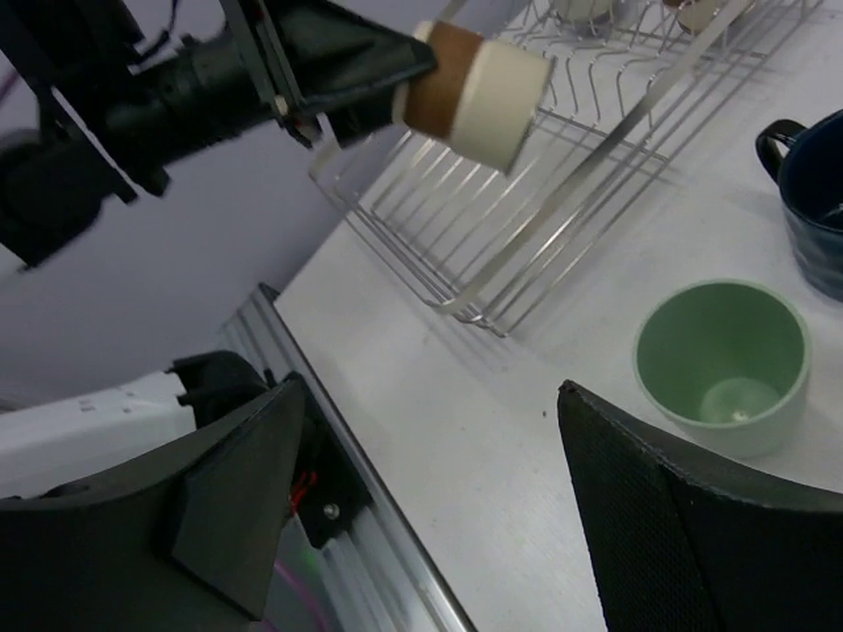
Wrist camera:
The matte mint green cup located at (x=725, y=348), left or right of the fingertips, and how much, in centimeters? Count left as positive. -17.6
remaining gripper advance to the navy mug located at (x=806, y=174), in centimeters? 18.0
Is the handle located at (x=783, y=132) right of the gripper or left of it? right
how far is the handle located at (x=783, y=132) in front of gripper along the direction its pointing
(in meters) 0.206
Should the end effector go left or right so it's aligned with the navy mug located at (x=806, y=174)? right
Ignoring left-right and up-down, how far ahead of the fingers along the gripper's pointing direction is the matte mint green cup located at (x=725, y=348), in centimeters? 10.3
